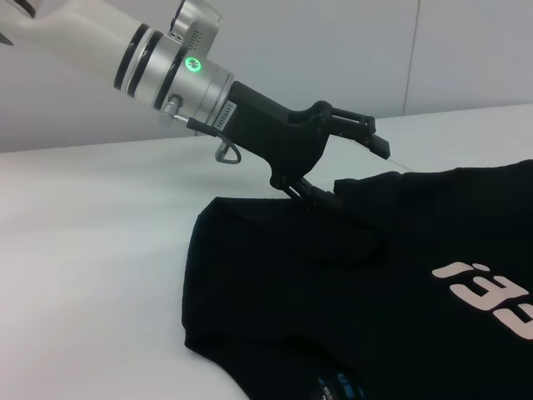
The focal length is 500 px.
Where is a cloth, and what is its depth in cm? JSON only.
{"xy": [391, 297], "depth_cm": 37.4}
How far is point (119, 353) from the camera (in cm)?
31.2
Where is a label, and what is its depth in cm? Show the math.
Position in the image: (225, 116)
Edge pixels: (217, 129), (233, 102)
Size in the image = sqrt((233 - 217)^2 + (129 - 102)^2) = 31 px
Real size ≈ 2.7 cm
Depth = focal length * real size / size in the image = 500 * 2.7 / 31 = 43.5 cm
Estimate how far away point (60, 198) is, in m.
0.52
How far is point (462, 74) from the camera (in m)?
0.94
